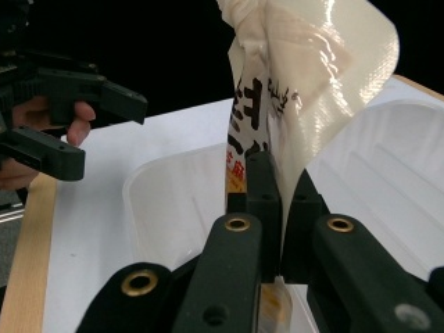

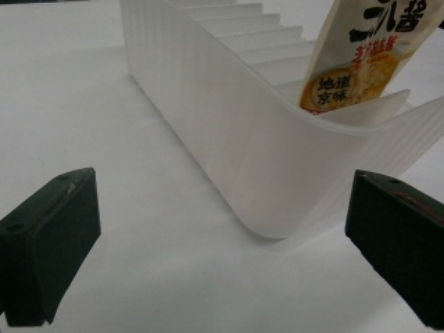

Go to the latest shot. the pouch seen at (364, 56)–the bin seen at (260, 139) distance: 3.1 inches
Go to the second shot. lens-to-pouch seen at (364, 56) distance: 6.6 inches
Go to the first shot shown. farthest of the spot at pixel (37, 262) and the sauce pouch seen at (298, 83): the spot at pixel (37, 262)
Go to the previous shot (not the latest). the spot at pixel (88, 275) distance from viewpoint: 9.6 inches
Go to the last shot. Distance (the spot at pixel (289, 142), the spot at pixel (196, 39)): 3.0 inches
